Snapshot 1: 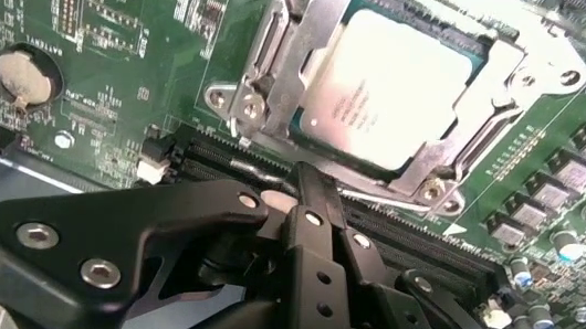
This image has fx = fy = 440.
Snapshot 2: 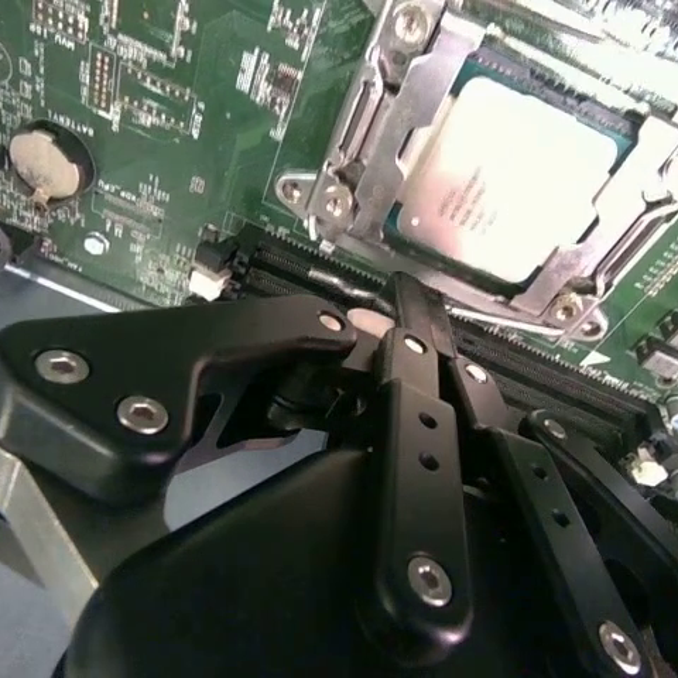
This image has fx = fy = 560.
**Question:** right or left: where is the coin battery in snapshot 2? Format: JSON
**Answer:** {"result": "left"}

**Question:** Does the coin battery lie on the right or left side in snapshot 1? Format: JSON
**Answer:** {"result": "left"}

